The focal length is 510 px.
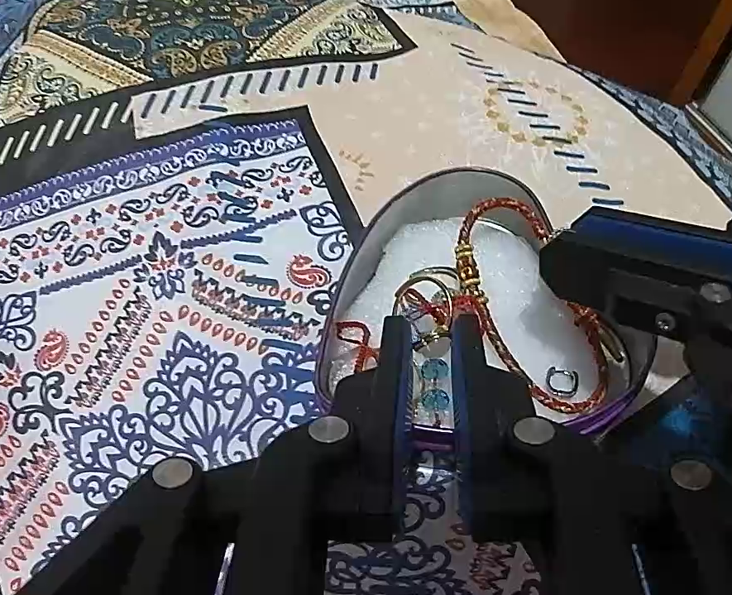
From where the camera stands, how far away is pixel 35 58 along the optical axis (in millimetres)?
211

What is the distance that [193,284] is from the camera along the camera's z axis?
0.611 feet

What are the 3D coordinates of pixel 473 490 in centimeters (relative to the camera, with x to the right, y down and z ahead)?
(1.6, 3.1, 7.5)

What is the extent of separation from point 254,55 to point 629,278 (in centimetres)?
21.6

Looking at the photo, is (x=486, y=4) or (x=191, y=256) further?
(x=486, y=4)

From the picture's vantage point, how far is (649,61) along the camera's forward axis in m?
1.319

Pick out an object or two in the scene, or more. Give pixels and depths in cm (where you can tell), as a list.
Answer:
- small ring [564,379]
- heart-shaped purple jewelry box [474,188]: 17.3 cm
- bedspread [144,249]: 18.9 cm

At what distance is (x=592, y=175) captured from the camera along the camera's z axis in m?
0.206

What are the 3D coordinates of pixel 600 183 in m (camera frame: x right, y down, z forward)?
(0.104, -0.048, 0.204)

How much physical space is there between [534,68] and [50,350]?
0.922 feet

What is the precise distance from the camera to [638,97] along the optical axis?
0.262m

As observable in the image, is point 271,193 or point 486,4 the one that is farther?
point 486,4

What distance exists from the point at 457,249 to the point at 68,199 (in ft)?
0.547

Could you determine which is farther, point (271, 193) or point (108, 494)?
point (271, 193)

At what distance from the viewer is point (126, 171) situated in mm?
202

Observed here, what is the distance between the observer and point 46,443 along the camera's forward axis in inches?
5.85

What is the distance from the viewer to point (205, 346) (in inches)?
6.94

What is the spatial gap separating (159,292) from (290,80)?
0.126 meters
